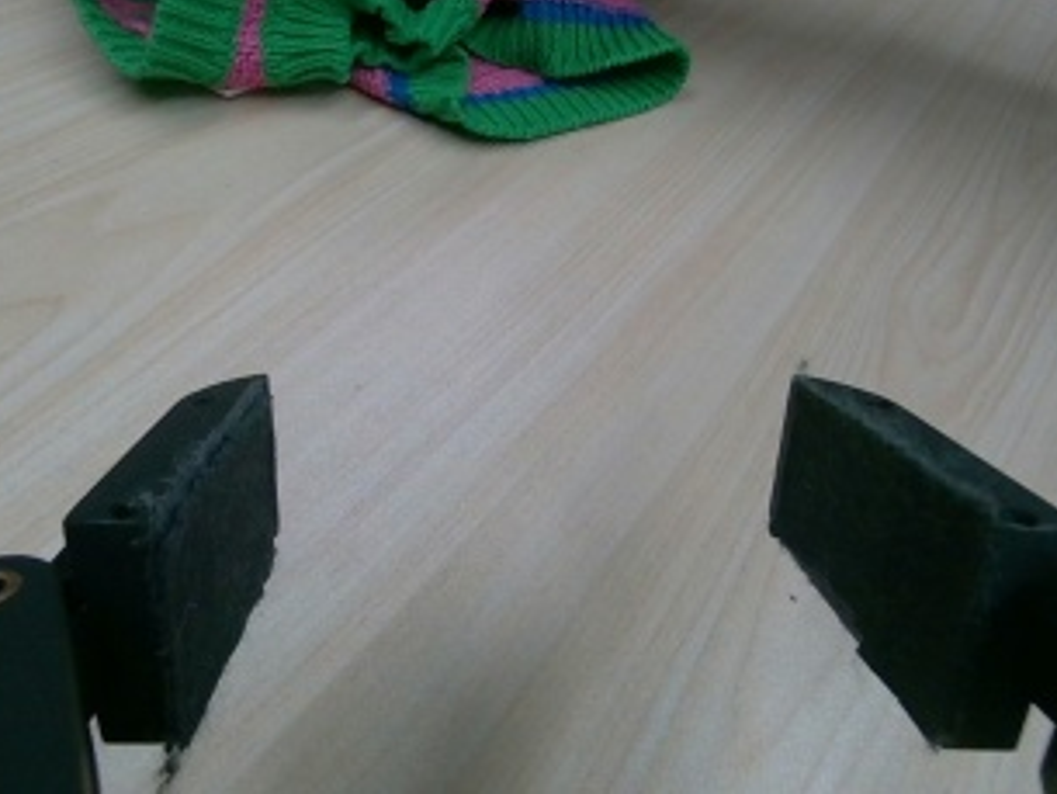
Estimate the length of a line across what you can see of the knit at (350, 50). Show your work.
Physical span ≈ 18.0 cm
Endpoints: (102, 50), (684, 50)
Apparent span = 684 - 102 = 582 px
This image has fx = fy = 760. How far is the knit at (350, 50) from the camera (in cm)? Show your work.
Distance from the camera = focal length × physical span / apparent span = 760 × 18.0 / 582 = 23.5 cm
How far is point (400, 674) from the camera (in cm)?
13.3
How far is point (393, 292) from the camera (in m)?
0.186
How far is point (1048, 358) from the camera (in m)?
0.200
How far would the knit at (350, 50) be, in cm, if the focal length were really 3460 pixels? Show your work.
Distance from the camera = focal length × physical span / apparent span = 3460 × 18.0 / 582 = 107.0 cm
